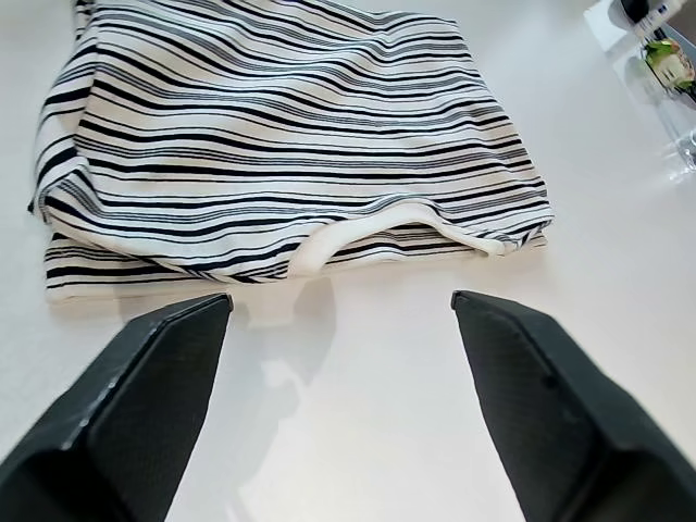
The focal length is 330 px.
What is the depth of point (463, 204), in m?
0.250
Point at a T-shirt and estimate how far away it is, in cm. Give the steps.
Location: (283, 140)
Edges: (36, 163), (532, 163)
Size in pixels = 532 - 36 = 496 px
Real size ~ 34.3 cm
Depth = focal length * real size / size in pixels = 330 * 34.3 / 496 = 22.8 cm
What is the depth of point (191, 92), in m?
0.194
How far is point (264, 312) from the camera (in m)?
0.174
